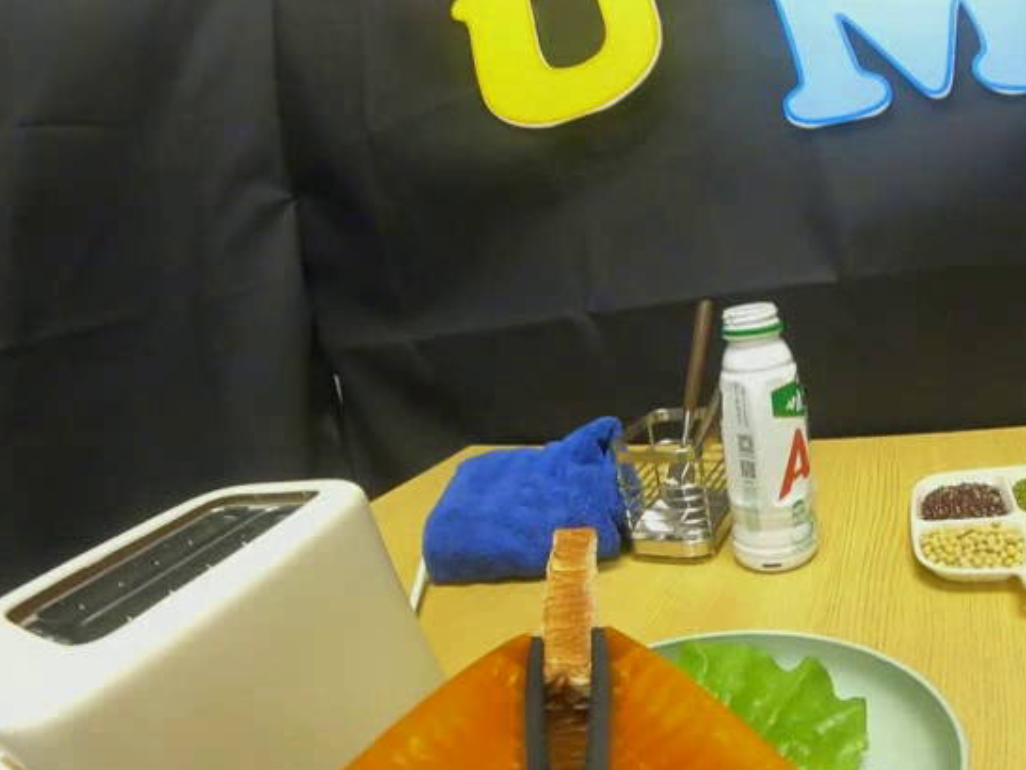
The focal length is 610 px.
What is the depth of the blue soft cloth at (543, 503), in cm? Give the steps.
Physical size ≈ 15.7 cm
Edge pixels: (421, 533), (617, 485)
Size in the image = sqrt((617 - 421)^2 + (533 - 485)^2) = 202 px
Depth = focal length * physical size / size in the image = 610 * 15.7 / 202 = 47.4 cm
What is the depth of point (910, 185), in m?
0.486
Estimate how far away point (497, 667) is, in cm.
12.0
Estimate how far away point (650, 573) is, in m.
0.423
